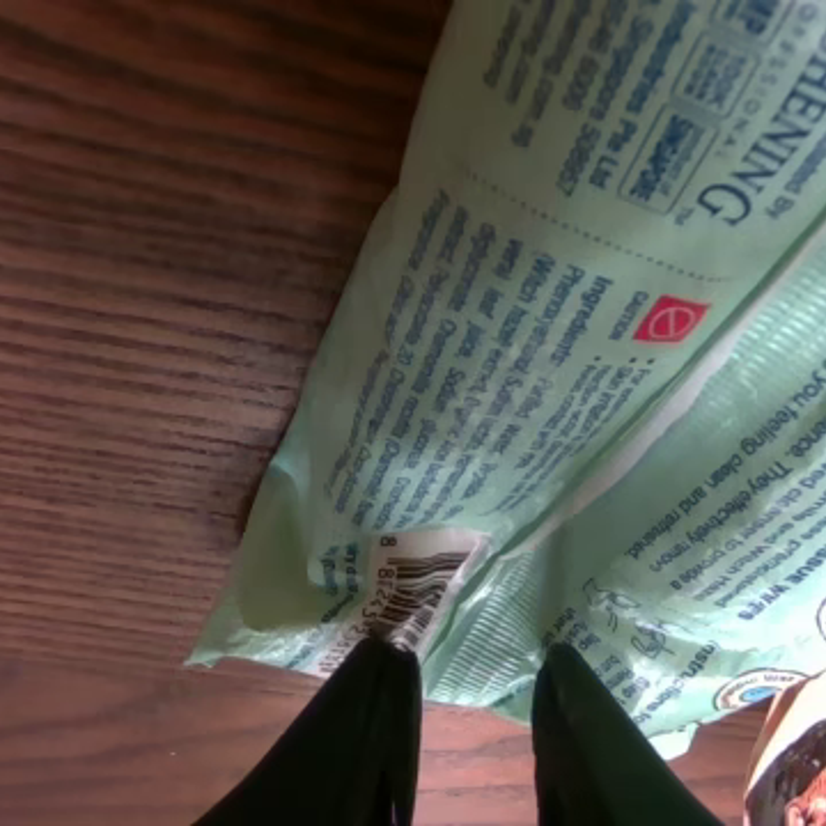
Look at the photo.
Aligning the fingers with the green-and-white packet near (772, 287), as seen in the wrist camera, takes a vertical move of 5 centimeters up.
From the viewpoint of this photo, the green-and-white packet near (772, 287) is 6 centimeters away.
Measured against the claw, the green-and-white packet near (772, 287) lies right.
